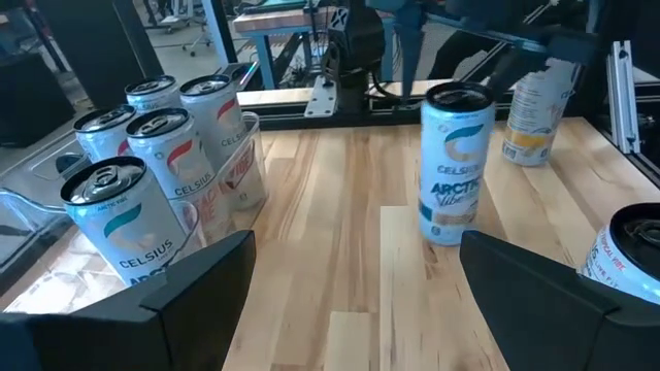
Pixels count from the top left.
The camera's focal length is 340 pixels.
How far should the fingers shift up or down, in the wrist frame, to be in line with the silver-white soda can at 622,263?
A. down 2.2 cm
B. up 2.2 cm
A
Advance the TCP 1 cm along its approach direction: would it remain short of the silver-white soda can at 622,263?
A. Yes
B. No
A
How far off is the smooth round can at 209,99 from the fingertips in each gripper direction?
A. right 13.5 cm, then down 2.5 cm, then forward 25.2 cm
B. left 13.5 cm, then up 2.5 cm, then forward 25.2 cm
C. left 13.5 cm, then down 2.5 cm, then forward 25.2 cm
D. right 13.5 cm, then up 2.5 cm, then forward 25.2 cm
B
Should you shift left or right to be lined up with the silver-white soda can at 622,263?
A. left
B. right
B
